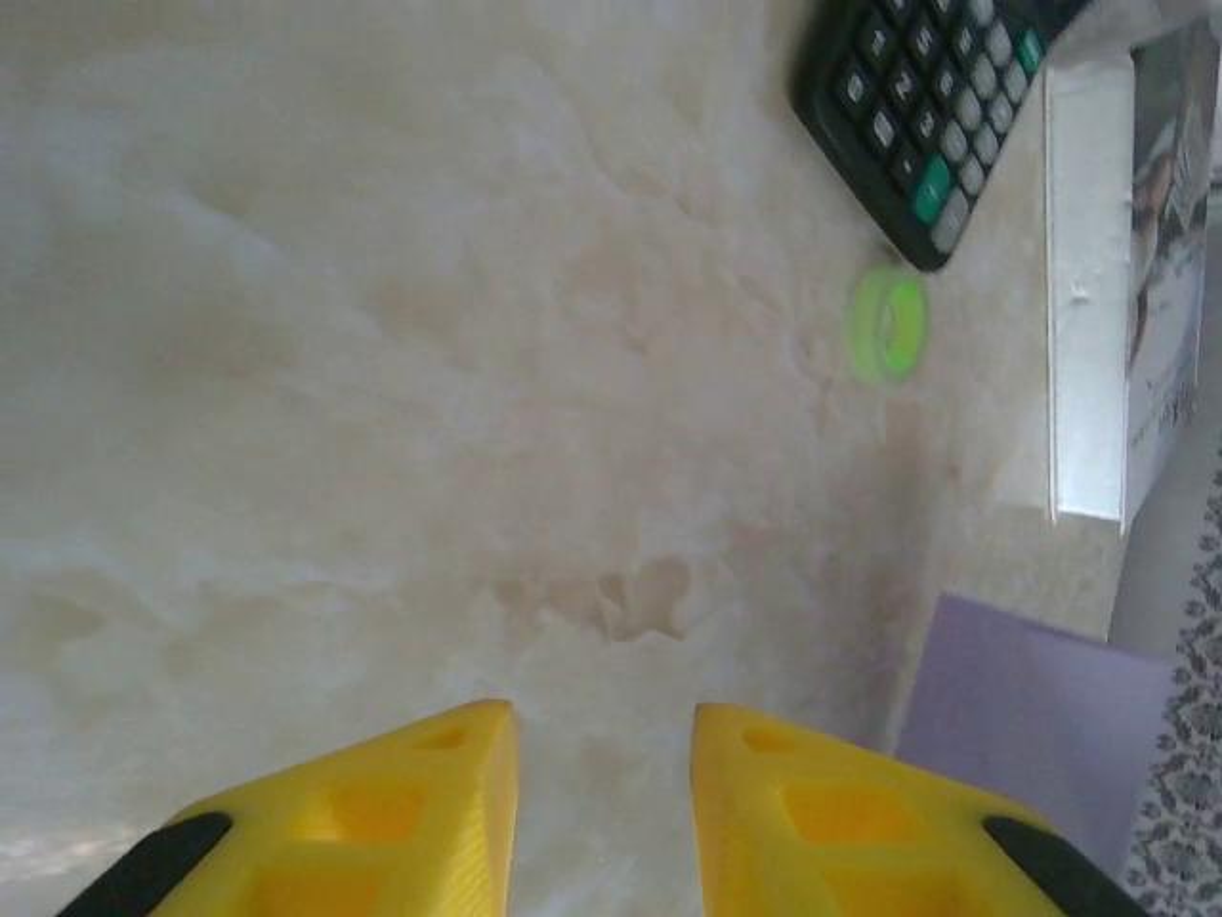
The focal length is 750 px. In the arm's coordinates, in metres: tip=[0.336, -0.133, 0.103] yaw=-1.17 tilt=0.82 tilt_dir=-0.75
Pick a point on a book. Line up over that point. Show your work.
Book: at (1127, 113)
Going straight down, the gripper lands at: (305, 579)
Offset right in the picture ≈ 0.386 m
Offset up in the picture ≈ 0.162 m
Picture right, in the arm's axes = (cos(yaw), sin(yaw)) = (cos(-1.17), sin(-1.17)) = (0.390, -0.921)
Picture up, in the arm's axes = (-sin(yaw), cos(yaw)) = (0.921, 0.390)
Move = offset right · picture right + offset up · picture up = 0.386 · (0.390, -0.921) + 0.162 · (0.921, 0.390) = (0.300, -0.292) m
Target = tip + move = (0.336, -0.133) + (0.300, -0.292) = (0.636, -0.425) m
Distance to move = √(0.300² + (-0.292)²) = 0.419 m
Lined up already (within 0.02 m)? 0.419 ≥ 0.02, so no
